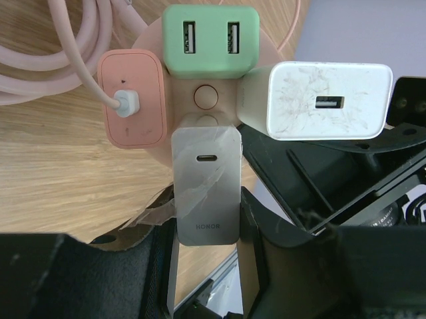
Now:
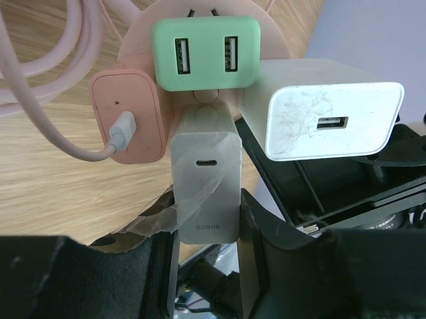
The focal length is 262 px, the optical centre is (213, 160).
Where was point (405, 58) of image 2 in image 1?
hidden
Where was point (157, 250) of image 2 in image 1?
on the gripper
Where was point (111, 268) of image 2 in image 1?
on the gripper
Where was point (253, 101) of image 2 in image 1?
moved
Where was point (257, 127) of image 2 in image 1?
moved
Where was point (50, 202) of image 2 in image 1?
hidden
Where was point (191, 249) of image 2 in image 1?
[183, 292]
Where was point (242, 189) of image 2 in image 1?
on the gripper
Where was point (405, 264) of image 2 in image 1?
on the gripper
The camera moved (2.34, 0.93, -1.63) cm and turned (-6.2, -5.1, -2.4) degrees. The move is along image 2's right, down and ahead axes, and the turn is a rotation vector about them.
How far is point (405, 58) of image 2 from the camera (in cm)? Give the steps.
Same point in image 1: hidden, so can't triangulate
Depth by eye ≈ 55.8 cm
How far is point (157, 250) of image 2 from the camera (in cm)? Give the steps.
Same point in image 1: it moves with the camera, so can't triangulate
Depth by eye ≈ 8.2 cm
